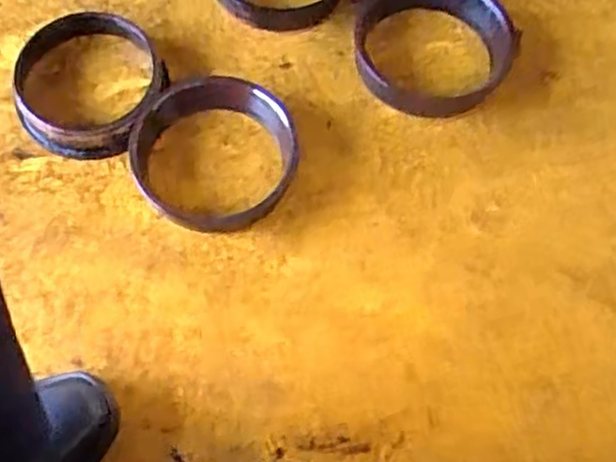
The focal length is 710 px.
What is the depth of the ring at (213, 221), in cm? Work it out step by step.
Endpoints: (126, 153), (299, 153)
Actual size ≈ 18.3 cm
Apparent size = 299 - 126 = 173 px
Distance from the camera = focal length * actual size / apparent size = 710 * 18.3 / 173 = 75.1 cm
